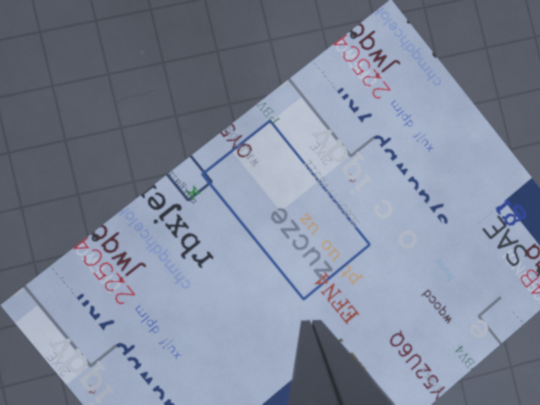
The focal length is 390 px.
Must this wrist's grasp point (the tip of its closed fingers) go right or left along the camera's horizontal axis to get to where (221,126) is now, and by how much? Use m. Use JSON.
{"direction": "left", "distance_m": 0.046}

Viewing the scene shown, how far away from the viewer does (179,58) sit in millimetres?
240

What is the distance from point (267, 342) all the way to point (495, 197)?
0.167 meters

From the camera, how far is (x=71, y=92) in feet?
0.790

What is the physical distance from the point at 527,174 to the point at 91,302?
27.8 centimetres

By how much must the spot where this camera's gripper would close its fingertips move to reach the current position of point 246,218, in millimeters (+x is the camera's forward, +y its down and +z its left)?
(74, -48, 31)

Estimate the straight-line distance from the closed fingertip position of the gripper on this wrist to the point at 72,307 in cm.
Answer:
15.2

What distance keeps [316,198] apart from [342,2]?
0.404 feet

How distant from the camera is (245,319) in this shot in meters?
0.236

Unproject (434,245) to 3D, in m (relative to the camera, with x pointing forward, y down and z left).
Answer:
(0.235, 0.026, -0.102)

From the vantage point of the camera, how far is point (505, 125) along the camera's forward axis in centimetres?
23.6

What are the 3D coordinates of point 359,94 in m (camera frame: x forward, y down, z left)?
(0.238, -0.066, -0.055)

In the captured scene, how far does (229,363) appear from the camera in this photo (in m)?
0.236

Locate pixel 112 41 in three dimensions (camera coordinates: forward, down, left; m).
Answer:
(0.241, -0.096, 0.093)

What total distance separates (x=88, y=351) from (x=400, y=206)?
0.205m

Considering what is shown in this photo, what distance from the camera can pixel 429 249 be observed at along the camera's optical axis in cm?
23.5

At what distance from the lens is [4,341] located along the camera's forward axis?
239 millimetres

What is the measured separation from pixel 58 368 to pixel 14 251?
0.073 m

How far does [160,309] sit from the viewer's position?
23.7 cm

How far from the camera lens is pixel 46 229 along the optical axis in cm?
24.0

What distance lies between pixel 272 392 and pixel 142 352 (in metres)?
0.081
